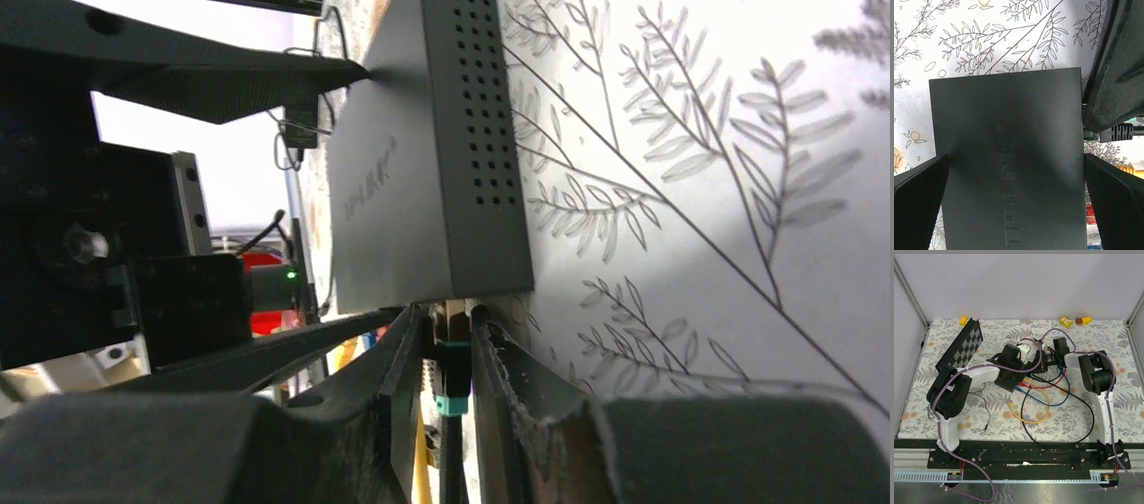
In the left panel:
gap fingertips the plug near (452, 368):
20 millimeters
